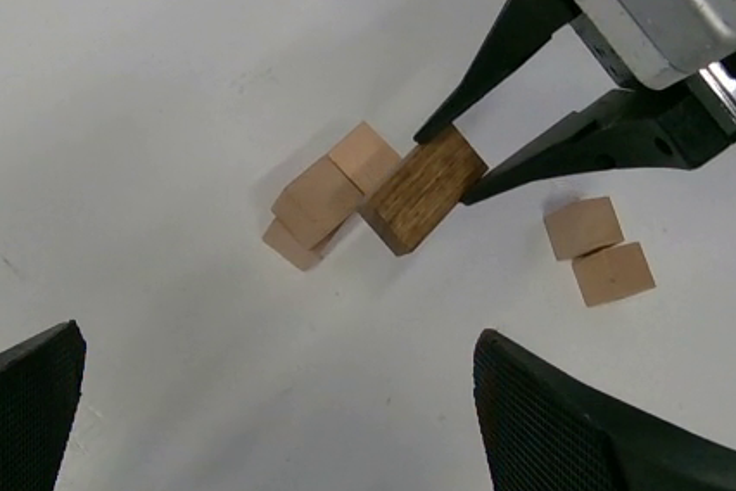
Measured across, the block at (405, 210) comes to 3.0 centimeters.
